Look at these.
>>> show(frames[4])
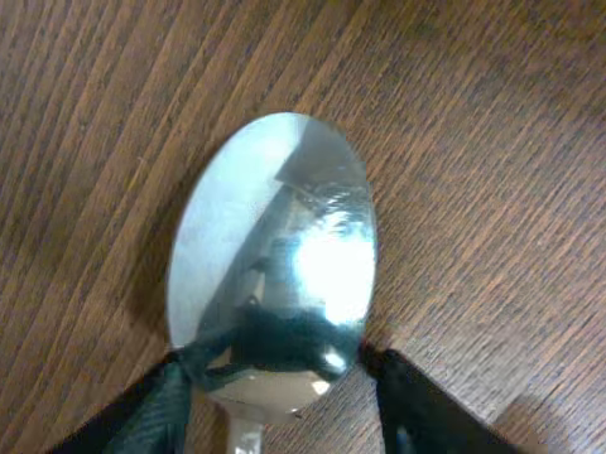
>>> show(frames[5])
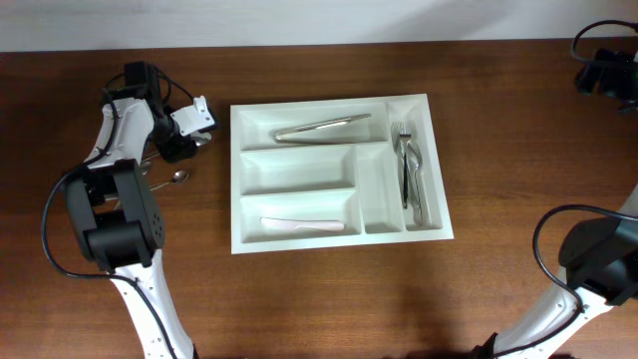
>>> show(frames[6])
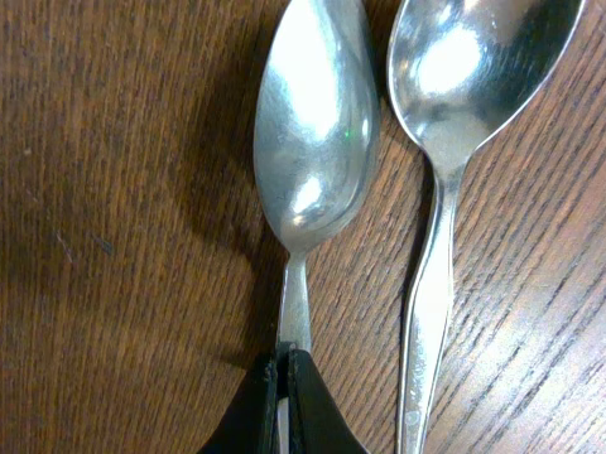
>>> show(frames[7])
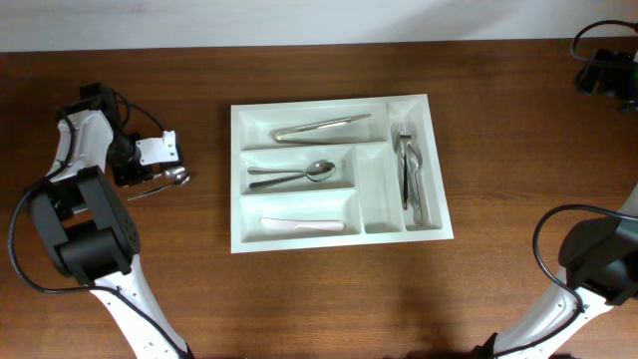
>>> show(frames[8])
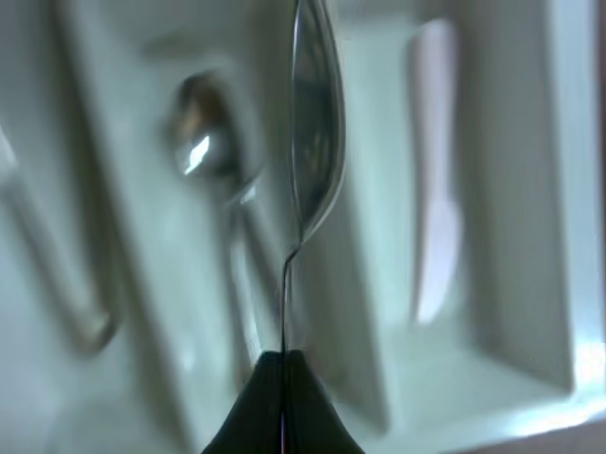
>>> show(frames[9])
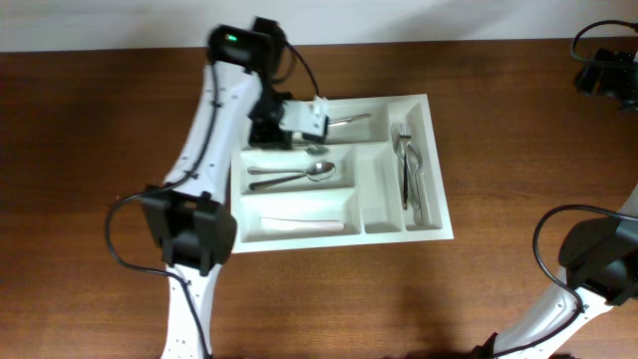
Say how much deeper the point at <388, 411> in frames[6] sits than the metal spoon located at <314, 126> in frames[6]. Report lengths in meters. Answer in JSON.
{"value_m": 0.035}
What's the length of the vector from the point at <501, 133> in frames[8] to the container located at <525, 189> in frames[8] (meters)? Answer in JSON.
{"value_m": 0.033}
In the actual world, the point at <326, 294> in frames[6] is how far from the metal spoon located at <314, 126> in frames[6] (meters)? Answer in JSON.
{"value_m": 0.038}
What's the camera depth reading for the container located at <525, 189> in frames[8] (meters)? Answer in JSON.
{"value_m": 0.223}
